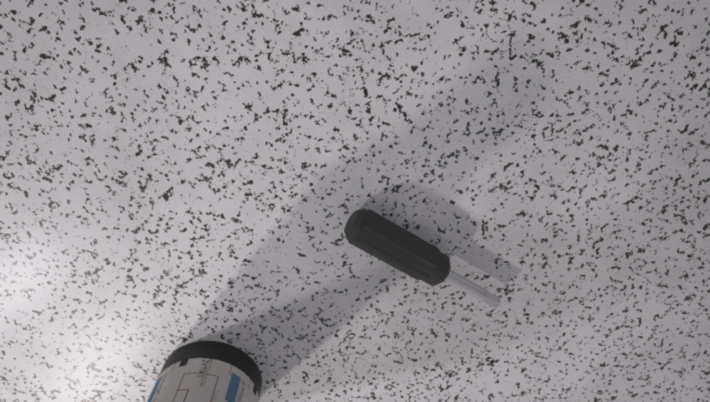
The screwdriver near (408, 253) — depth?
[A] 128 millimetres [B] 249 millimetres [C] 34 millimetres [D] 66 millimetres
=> [B]
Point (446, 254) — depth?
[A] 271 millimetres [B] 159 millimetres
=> [A]
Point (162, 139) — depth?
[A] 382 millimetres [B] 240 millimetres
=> [B]
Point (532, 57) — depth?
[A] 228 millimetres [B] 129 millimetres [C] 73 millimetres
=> [A]
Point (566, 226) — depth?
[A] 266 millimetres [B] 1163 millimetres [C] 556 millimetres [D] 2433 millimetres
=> [A]
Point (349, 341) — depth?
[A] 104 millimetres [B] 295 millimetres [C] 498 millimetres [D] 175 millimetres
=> [B]
